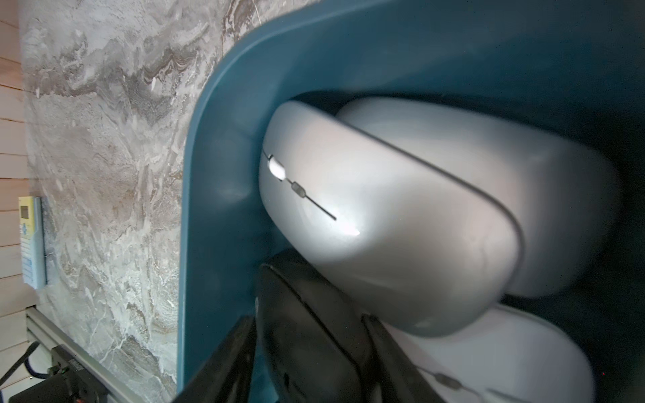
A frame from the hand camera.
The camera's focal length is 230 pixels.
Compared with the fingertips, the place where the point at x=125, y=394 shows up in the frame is lower.
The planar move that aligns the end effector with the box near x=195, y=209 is 0.05m left and 0.04m up.
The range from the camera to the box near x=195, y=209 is 0.10m.
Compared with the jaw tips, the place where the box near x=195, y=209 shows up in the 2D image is higher.
